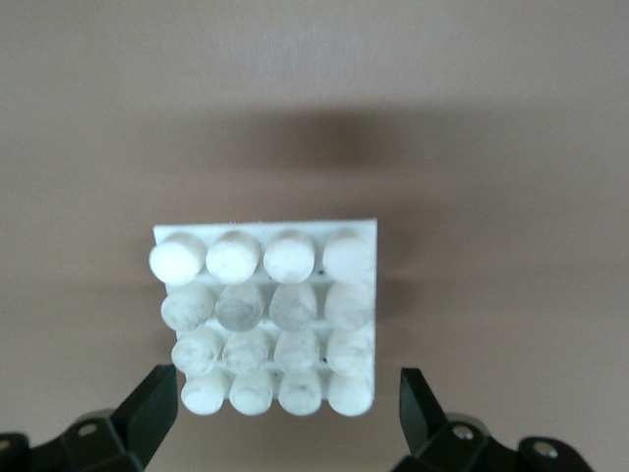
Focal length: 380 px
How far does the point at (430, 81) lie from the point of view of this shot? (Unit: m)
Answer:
0.195
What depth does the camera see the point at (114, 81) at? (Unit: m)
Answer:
0.202
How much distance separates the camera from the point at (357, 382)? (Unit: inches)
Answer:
8.7
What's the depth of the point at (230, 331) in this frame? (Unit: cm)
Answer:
22.6
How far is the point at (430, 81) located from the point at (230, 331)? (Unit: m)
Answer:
0.178
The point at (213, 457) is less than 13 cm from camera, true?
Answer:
no
